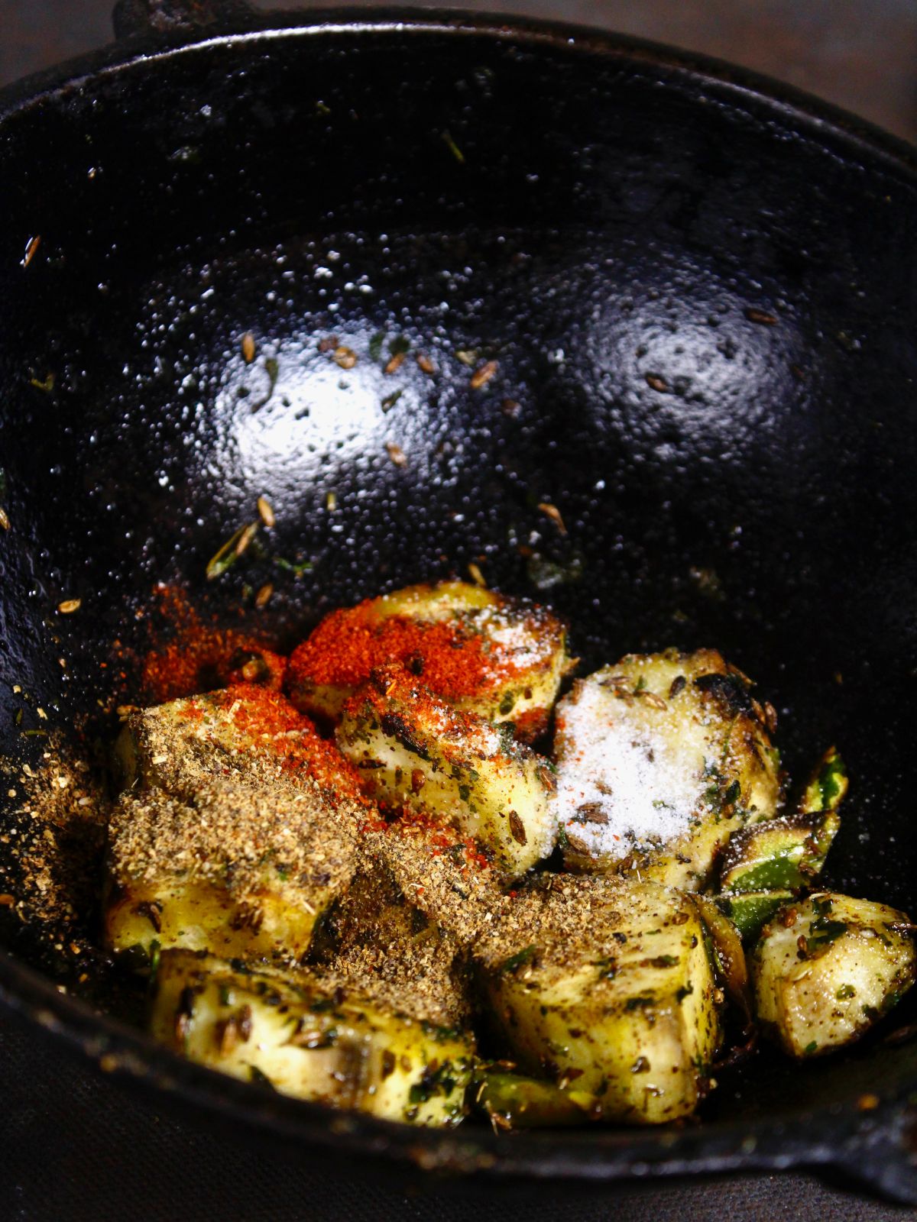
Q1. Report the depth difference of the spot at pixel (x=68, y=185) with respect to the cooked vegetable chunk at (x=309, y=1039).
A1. 2.3 inches

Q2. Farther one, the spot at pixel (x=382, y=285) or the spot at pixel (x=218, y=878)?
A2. the spot at pixel (x=382, y=285)

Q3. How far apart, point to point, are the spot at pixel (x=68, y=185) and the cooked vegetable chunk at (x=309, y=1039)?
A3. 6.0 inches

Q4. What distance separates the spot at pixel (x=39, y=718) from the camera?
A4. 11.5 inches

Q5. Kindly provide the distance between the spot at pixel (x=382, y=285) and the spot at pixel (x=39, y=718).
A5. 4.4 inches

